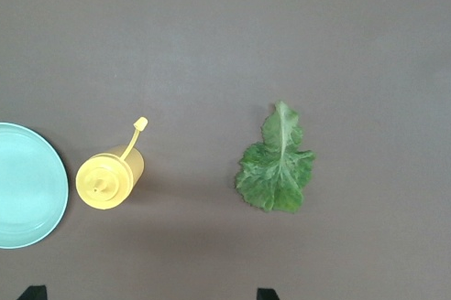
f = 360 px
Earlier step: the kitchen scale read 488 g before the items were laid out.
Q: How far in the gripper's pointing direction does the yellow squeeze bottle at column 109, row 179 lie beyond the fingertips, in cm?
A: 23.5 cm
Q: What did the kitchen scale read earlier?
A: It read 488 g.
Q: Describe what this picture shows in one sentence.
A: A turquoise plate, a yellow squeeze bottle and a green lettuce leaf lie on a plain grey-brown surface, with dark gripper tips at the bottom edge.
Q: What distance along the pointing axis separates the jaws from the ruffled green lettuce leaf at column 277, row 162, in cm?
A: 38.6 cm
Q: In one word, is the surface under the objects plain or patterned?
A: Plain
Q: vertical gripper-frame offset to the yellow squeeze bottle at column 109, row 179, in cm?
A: up 2.0 cm
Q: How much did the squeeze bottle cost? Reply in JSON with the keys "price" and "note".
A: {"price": null, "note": "The price can't be told from the photo."}
